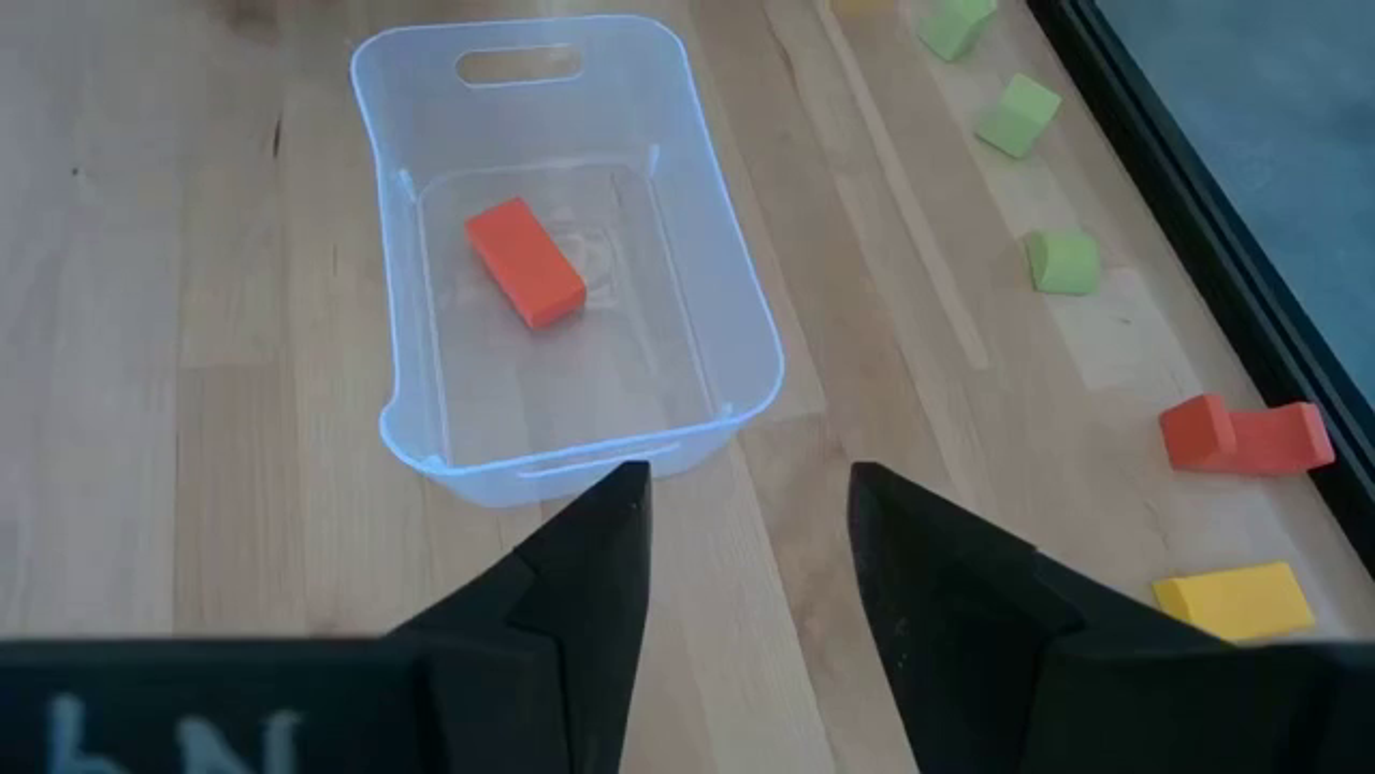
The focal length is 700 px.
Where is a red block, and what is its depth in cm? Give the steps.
Pixel: (1268, 441)
Endpoints: (1244, 474), (1248, 414)
Span in pixels = sqrt((1248 - 1244)**2 + (474 - 414)**2) = 60 px
True span ~ 3.0 cm
Distance from the camera = focal length * true span / span in pixels = 700 * 3.0 / 60 = 35.0 cm
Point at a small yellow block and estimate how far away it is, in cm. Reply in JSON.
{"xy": [1242, 603], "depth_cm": 31.0}
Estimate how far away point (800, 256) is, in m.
0.372
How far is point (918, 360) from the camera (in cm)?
35.7
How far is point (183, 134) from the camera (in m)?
0.347
